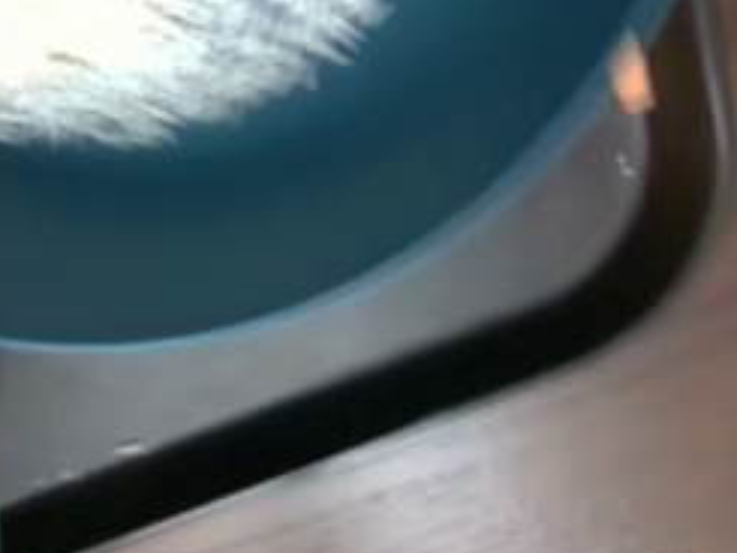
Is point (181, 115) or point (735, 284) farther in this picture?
point (735, 284)

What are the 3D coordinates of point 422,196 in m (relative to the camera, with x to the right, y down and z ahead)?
(0.010, -0.015, 0.192)

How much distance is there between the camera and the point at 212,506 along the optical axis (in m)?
0.236

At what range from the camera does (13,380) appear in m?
0.220

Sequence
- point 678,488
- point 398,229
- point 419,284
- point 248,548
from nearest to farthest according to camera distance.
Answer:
point 398,229
point 419,284
point 248,548
point 678,488

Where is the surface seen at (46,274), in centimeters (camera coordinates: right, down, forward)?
(-6.0, 0.0, 17.8)

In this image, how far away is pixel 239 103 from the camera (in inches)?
7.99

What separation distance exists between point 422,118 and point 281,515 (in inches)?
4.48

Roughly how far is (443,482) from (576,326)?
0.179 feet

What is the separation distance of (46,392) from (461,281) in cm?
10.1

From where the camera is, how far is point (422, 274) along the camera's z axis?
231 millimetres

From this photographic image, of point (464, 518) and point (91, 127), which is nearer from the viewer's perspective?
point (91, 127)

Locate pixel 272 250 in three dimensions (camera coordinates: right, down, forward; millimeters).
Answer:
(-19, -5, 192)

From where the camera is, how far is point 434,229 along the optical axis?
18.8cm

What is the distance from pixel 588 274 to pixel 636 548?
90 mm

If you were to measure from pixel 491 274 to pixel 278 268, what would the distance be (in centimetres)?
6.5

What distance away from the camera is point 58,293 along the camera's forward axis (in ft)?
0.576

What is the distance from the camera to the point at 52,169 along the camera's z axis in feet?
0.636

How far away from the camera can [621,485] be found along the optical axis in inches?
10.73

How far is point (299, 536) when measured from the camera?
25.7cm

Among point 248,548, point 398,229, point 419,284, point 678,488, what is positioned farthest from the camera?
point 678,488

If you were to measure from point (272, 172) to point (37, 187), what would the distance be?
4.8cm

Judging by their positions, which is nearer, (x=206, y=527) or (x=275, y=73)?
(x=275, y=73)
